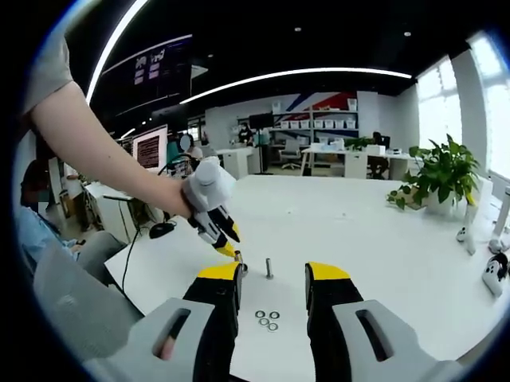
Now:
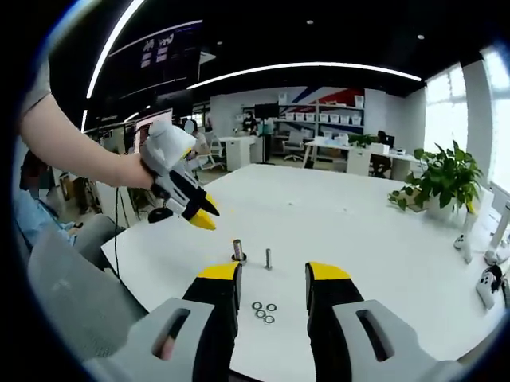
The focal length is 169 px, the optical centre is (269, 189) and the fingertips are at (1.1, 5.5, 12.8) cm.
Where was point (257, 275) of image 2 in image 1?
[259, 285]
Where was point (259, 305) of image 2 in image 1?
[262, 313]
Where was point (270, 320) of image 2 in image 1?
[273, 328]
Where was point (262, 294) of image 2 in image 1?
[265, 302]
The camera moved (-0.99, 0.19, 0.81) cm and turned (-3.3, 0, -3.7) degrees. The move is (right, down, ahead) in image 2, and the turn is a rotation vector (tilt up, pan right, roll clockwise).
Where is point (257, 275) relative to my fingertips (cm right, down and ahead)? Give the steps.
In image 1: (259, 285)
Lens distortion: too large to triangulate
Depth by eye: about 33.9 cm
Right of the camera: about -2.6 cm
Down from the camera: about 19.2 cm
Offset = (right, down, depth) - fingertips = (-2.6, 19.2, 33.9) - (1.1, 5.5, 12.8) = (-3.7, 13.7, 21.1) cm
If I closed now, would that point be between the fingertips? no
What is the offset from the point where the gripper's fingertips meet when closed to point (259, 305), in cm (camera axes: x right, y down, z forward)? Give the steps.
In image 1: (262, 313)
Lens distortion: too large to triangulate
Depth by eye: about 26.5 cm
Right of the camera: about -1.9 cm
Down from the camera: about 22.0 cm
Offset = (right, down, depth) - fingertips = (-1.9, 22.0, 26.5) - (1.1, 5.5, 12.8) = (-3.0, 16.5, 13.7) cm
If I closed now, would that point be between the fingertips? no
